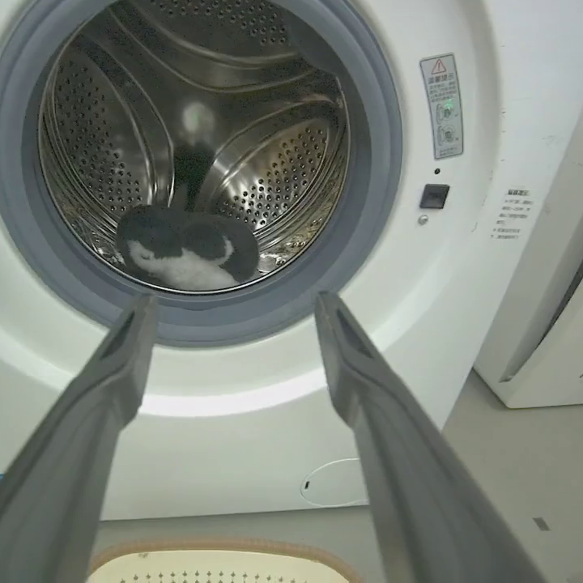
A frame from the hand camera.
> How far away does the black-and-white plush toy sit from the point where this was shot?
46.9 centimetres
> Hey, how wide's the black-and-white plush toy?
9.1 centimetres
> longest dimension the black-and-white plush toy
16.6 centimetres
